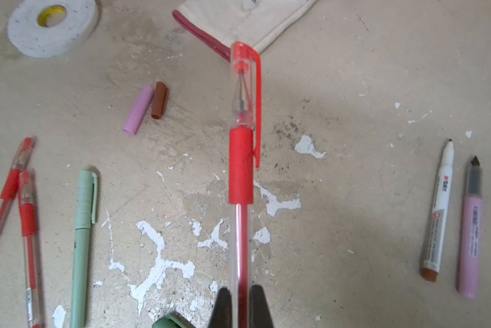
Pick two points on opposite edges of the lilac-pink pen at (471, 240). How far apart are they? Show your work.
Actual span ≈ 12.2 cm
Opposite edges: (467, 298), (477, 156)
Span in pixels = √((477 − 467)² + (298 − 156)²) = 142 px
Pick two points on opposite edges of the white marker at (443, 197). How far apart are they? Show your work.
Actual span ≈ 12.5 cm
Opposite edges: (428, 280), (453, 145)
Span in pixels = √((453 − 428)² + (280 − 145)²) = 137 px
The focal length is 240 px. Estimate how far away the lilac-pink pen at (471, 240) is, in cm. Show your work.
Distance from the camera = focal length × actual span ÷ span in pixels = 240 × 12.2 ÷ 142 = 20.6 cm
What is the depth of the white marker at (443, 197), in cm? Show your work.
Distance from the camera = focal length × actual span ÷ span in pixels = 240 × 12.5 ÷ 137 = 21.9 cm
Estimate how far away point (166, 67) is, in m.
0.301
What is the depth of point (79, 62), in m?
0.313
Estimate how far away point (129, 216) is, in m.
0.237
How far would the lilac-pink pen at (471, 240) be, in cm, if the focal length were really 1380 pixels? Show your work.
Distance from the camera = focal length × actual span ÷ span in pixels = 1380 × 12.2 ÷ 142 = 118.6 cm
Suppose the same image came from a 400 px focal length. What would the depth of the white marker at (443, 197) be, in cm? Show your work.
Distance from the camera = focal length × actual span ÷ span in pixels = 400 × 12.5 ÷ 137 = 36.5 cm
